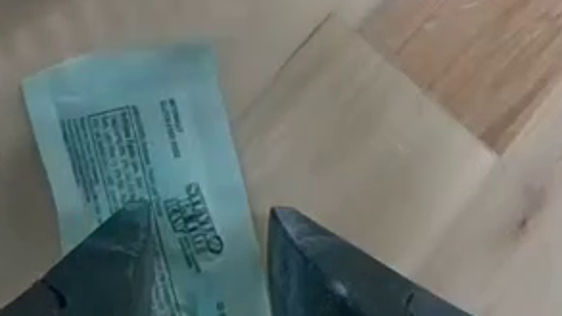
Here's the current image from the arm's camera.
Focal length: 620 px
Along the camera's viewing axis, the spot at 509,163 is 123mm out.
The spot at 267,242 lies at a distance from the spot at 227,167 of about 14mm.
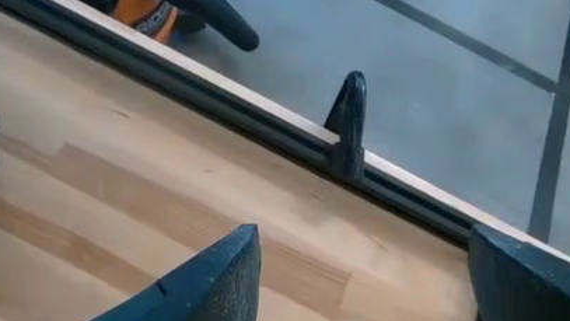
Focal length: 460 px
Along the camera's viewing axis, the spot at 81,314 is 289mm out.
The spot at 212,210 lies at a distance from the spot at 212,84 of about 100mm.
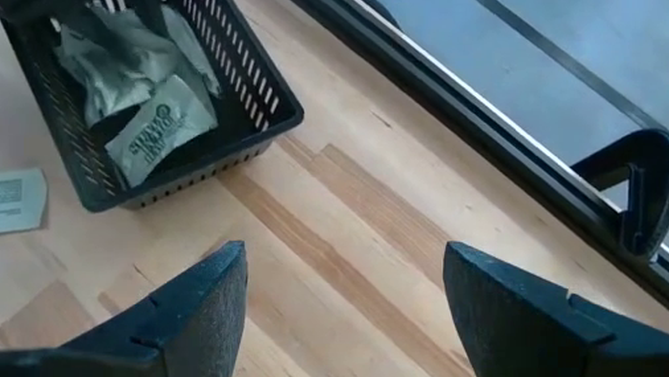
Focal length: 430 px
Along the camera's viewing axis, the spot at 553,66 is 1666mm out.
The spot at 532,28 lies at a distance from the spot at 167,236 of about 1847mm.
